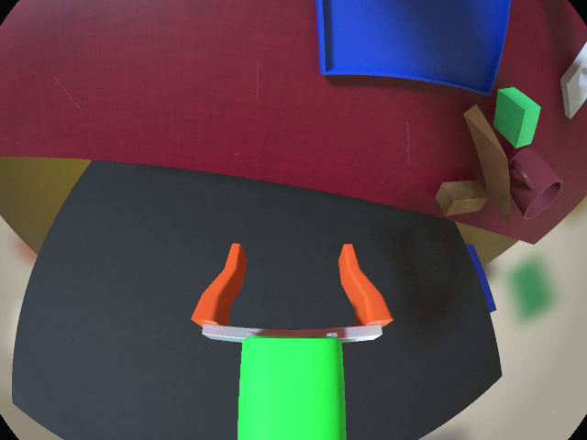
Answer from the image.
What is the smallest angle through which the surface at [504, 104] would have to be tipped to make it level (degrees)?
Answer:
90 degrees
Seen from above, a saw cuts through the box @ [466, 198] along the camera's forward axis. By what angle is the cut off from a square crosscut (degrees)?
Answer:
7 degrees
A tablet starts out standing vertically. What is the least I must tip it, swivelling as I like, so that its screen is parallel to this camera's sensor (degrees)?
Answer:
37 degrees
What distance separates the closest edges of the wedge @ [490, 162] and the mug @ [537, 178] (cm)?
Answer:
1.3 cm
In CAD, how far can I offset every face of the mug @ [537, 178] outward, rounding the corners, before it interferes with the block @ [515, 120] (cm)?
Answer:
3.9 cm
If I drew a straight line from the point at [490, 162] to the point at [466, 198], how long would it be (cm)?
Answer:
5.7 cm
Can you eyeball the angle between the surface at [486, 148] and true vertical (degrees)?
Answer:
0 degrees
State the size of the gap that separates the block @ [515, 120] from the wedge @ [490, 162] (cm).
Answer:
1.3 cm
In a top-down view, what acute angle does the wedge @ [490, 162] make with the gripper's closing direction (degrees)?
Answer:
39 degrees
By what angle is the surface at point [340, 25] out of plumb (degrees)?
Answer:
90 degrees
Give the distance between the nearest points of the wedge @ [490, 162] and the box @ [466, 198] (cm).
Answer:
1.2 cm
